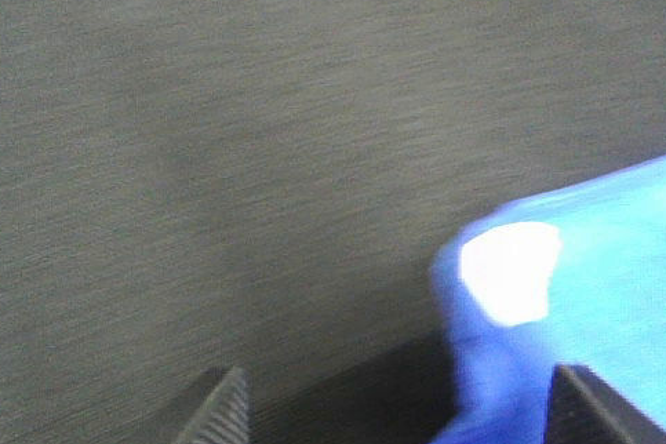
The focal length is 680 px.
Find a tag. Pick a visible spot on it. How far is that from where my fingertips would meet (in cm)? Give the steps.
Where the fingertips would meet: at (395, 414), depth ≈ 12.1 cm
Tag: at (509, 273), depth ≈ 21.4 cm
Forward = object depth − fingertip depth = 21.4 − 12.1 = 9.3 cm
Right of the fingertips ≈ 3.6 cm
Down from the fingertips ≈ -2.0 cm
Total distance = √(forward² + right² + down²) = √(9.3² + 3.6² + (-2.0)²) = 10.2 cm
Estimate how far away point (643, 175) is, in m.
0.241
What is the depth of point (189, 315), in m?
0.200
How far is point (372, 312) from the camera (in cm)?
20.5
